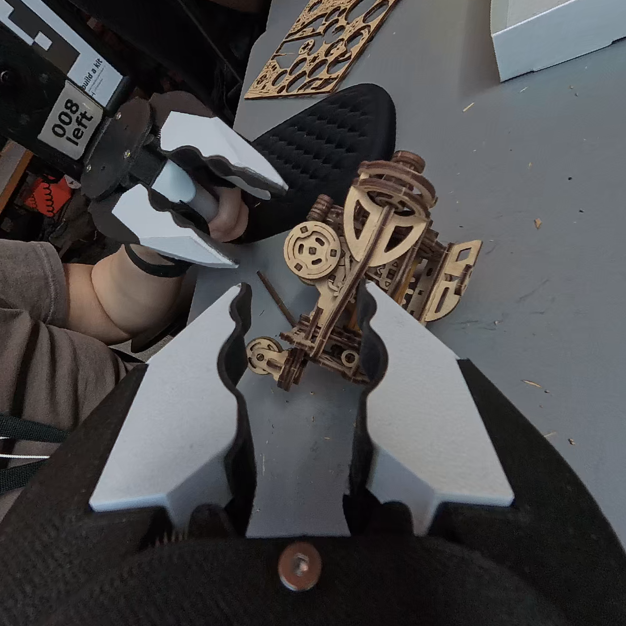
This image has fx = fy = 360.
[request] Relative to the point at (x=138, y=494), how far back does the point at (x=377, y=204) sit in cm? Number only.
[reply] 7.8
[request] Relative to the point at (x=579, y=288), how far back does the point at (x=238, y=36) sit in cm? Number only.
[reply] 61.7
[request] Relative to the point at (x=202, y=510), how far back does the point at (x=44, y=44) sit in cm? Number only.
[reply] 54.0
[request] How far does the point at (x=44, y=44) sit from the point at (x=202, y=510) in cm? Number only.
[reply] 84.5
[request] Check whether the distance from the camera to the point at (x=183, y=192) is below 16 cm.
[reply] no
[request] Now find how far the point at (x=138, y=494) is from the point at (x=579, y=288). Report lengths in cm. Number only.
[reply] 19.3
